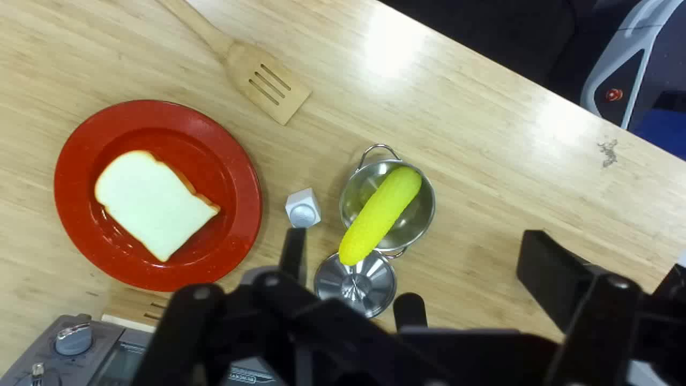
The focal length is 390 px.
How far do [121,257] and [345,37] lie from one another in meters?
0.407

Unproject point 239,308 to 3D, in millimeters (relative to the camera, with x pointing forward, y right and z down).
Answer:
(111, -29, 32)

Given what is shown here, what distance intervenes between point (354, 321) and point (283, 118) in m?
0.427

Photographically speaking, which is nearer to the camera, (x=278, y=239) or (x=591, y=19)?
(x=278, y=239)

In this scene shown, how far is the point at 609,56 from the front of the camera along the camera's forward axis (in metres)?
1.020

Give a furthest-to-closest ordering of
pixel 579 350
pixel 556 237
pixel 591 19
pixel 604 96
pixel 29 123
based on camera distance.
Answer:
pixel 591 19 → pixel 604 96 → pixel 556 237 → pixel 29 123 → pixel 579 350

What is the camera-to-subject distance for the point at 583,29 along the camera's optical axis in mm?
1178

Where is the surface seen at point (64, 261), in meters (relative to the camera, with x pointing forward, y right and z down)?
(0.538, -0.379, 0.092)

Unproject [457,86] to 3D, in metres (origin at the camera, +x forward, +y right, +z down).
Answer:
(0.494, 0.145, -0.136)

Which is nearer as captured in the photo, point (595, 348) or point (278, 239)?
point (595, 348)

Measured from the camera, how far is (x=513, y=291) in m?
0.596

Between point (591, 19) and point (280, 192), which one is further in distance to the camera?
point (591, 19)

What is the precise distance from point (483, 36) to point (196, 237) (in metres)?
1.074

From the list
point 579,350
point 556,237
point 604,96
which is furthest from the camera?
point 604,96

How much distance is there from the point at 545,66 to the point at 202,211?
1.180 m

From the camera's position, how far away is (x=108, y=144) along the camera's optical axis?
48.2cm

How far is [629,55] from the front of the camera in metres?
0.965

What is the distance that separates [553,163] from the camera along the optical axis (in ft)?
1.751

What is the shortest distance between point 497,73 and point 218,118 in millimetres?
352

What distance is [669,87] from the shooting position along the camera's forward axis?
3.172 ft

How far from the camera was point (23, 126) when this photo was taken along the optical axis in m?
0.478

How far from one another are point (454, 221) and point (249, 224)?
0.282m

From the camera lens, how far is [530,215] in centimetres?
55.7
